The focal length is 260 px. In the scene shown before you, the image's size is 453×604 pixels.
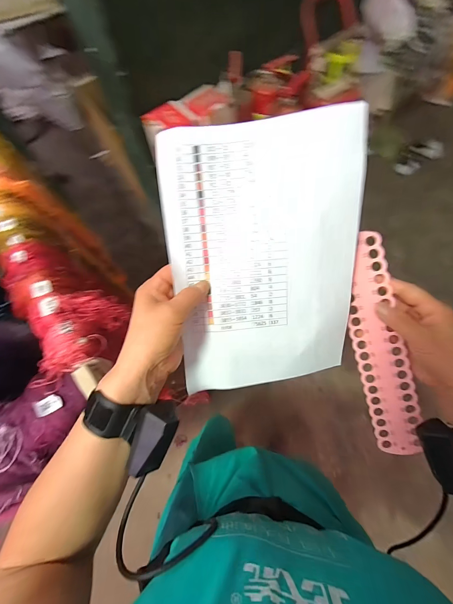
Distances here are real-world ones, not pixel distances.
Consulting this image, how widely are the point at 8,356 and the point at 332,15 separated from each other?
5.781 ft

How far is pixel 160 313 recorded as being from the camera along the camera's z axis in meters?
0.26

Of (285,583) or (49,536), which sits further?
(49,536)

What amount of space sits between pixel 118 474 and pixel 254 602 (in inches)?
6.24

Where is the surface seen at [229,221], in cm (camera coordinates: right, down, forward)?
(0.4, -8.9, 28.9)

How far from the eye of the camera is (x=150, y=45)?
2.754 feet

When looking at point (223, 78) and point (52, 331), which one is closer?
point (52, 331)

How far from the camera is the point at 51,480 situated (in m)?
0.25

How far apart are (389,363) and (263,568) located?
0.26 metres

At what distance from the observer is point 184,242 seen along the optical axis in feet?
0.95

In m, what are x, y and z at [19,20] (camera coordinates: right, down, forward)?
(-1.310, -1.779, 1.655)

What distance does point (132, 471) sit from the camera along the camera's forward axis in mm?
246

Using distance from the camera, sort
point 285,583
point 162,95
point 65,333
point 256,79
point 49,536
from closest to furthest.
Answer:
point 285,583 < point 49,536 < point 65,333 < point 162,95 < point 256,79

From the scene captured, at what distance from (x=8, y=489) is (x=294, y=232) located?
476 millimetres

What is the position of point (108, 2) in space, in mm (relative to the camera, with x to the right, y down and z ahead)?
(-318, -802, 701)

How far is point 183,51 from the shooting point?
915mm

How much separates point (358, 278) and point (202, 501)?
384mm

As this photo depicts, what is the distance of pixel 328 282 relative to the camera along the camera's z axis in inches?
11.87

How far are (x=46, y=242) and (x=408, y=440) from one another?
71.7cm

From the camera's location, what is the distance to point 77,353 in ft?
1.27

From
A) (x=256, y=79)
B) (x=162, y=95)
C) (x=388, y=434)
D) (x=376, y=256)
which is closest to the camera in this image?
(x=376, y=256)

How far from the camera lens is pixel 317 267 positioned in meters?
0.29

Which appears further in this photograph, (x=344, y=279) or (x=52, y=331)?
(x=52, y=331)
